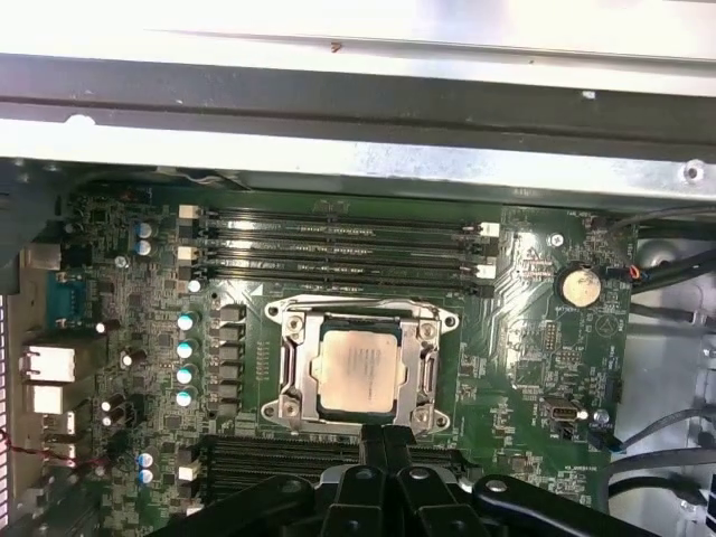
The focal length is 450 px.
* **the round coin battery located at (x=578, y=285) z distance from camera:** 23.1cm.
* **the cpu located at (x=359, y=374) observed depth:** 23.4cm.
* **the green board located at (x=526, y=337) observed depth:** 24.0cm.
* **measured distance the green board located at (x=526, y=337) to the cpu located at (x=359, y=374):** 9.3cm.
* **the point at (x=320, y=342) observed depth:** 23.5cm.
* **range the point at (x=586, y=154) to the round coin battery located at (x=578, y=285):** 16.8cm.
